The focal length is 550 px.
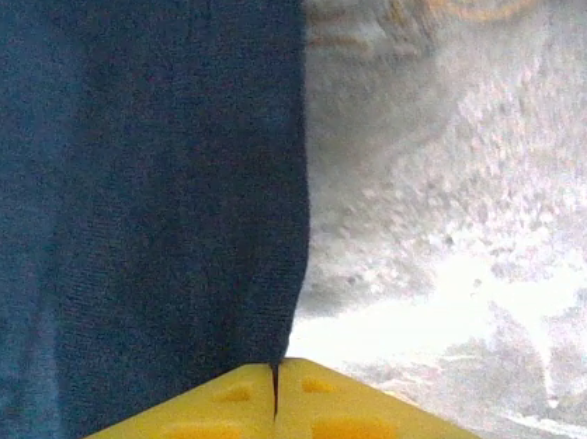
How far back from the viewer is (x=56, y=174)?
0.406 ft

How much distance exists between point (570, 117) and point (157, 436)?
93 mm

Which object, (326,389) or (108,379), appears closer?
(326,389)

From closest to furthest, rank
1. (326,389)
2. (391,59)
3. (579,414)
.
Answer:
(326,389)
(391,59)
(579,414)

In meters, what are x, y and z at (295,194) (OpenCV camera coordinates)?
(0.000, -0.006, 0.118)

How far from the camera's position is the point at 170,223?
0.122m

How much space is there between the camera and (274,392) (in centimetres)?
8.0

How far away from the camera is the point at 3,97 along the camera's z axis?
11.8 centimetres

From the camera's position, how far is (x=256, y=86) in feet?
0.360

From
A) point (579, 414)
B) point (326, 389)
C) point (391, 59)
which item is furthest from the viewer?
point (579, 414)

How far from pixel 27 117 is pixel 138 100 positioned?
1.08 inches

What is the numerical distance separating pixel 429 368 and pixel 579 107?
0.213ft

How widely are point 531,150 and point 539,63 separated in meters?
0.017

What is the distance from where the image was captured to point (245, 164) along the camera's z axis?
0.379 feet

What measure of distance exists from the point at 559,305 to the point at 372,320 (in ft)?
0.130

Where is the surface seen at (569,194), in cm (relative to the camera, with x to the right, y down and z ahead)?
(5.5, -0.5, 11.2)

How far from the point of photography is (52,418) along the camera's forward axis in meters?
0.146

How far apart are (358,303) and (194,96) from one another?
0.191 ft

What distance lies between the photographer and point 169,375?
13.5 cm

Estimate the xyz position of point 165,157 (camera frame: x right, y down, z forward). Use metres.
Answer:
(-0.028, -0.013, 0.116)

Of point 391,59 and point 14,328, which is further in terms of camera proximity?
point 14,328

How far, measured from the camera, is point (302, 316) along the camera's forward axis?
0.421ft
